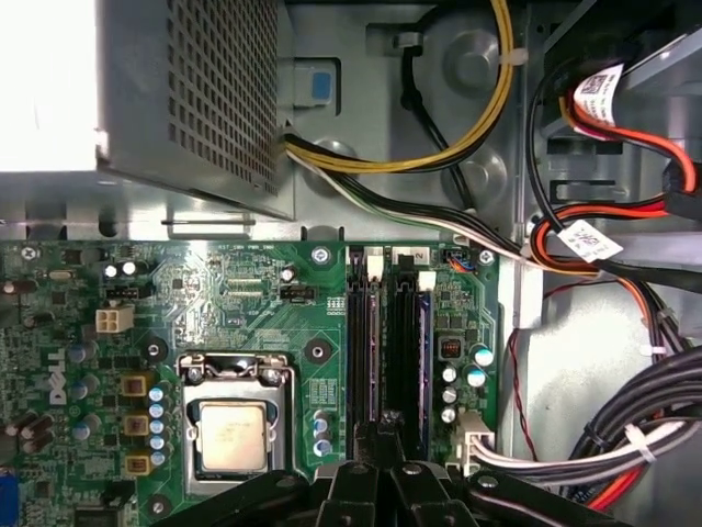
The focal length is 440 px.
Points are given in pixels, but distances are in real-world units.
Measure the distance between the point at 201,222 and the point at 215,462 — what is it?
108 mm

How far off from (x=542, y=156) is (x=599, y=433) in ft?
0.380

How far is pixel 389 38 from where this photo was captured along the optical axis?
196 mm

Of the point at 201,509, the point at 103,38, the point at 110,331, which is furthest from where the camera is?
the point at 110,331

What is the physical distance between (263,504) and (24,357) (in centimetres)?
16.6

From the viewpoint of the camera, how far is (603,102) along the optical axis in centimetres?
12.9

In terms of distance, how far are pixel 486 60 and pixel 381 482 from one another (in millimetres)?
180

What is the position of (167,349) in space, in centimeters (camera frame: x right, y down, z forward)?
(-8.3, 3.6, 19.6)

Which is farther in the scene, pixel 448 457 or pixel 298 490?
pixel 448 457

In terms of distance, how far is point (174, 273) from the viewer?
0.195 meters

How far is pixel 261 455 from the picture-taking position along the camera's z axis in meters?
0.194

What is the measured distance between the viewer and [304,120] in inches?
7.89

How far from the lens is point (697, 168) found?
0.382 feet

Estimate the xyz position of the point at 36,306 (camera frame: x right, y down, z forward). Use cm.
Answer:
(-14.4, 1.7, 19.7)

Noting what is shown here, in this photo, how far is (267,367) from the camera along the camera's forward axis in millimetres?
194

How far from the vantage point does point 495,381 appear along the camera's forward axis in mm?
192

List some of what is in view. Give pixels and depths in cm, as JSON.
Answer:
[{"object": "processor socket", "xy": [233, 434], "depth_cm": 19.3}]

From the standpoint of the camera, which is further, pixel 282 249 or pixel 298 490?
pixel 282 249
